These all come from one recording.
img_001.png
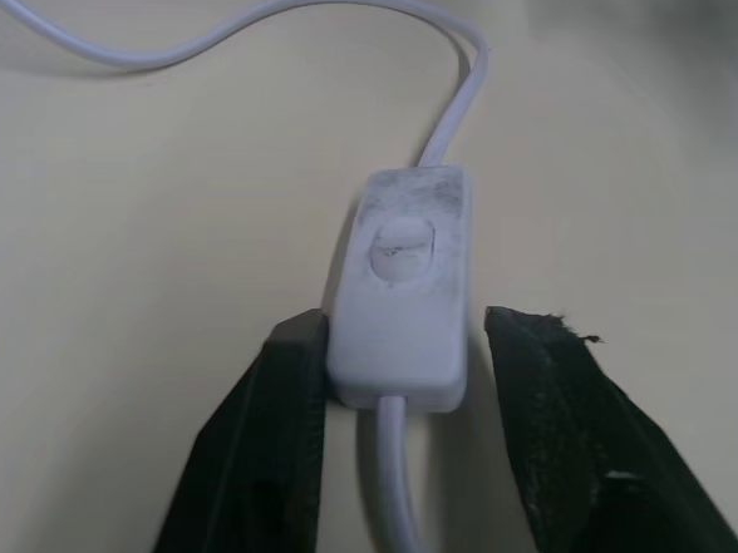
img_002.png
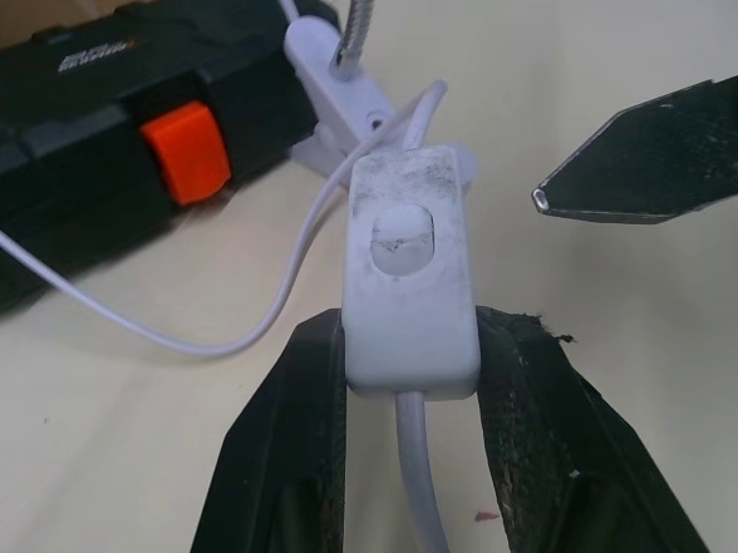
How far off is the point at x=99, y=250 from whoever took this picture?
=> Approx. 21.4 centimetres.
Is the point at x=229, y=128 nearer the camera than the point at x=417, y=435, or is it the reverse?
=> The point at x=417, y=435.
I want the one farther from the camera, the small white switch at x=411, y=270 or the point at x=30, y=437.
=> The point at x=30, y=437.
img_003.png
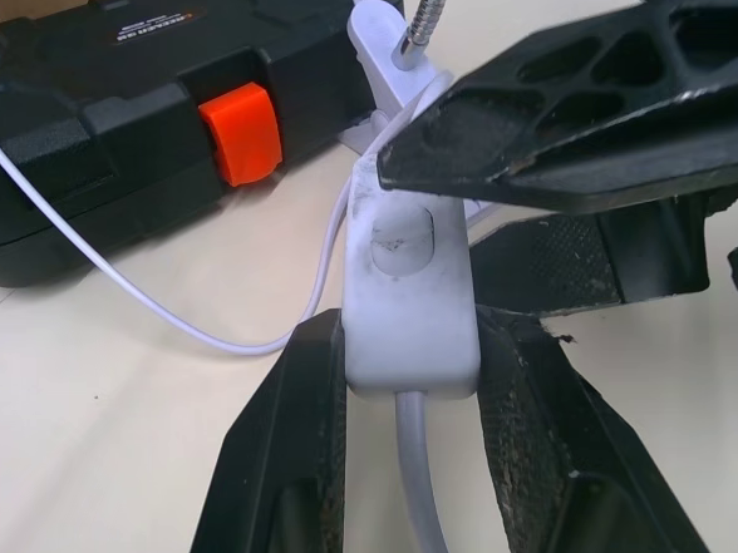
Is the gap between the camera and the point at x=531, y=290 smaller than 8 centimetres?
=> Nope.
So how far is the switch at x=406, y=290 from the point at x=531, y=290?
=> Approx. 5.9 centimetres.
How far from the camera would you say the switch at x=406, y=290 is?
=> Approx. 8.7 centimetres.
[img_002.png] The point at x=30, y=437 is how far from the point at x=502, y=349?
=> Approx. 17.4 centimetres.
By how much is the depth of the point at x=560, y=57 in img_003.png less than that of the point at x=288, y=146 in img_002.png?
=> 19.2 centimetres.
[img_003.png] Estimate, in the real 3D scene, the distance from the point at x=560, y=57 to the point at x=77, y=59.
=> Approx. 21.0 centimetres.
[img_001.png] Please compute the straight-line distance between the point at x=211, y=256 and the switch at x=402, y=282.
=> Approx. 4.4 centimetres.
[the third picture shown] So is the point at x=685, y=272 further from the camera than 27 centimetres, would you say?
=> Nope.
